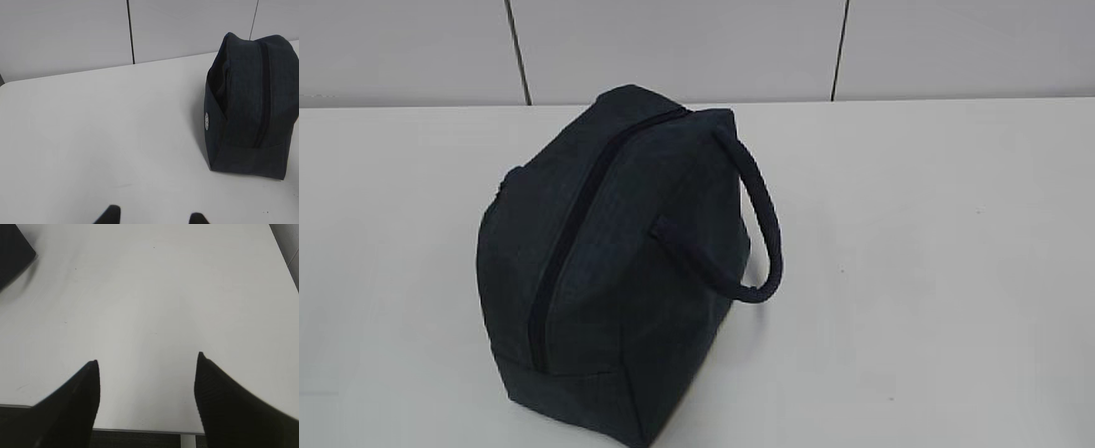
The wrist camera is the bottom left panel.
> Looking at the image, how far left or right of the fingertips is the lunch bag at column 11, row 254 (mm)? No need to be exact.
left 248 millimeters
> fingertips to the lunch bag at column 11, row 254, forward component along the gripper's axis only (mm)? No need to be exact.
356 millimeters
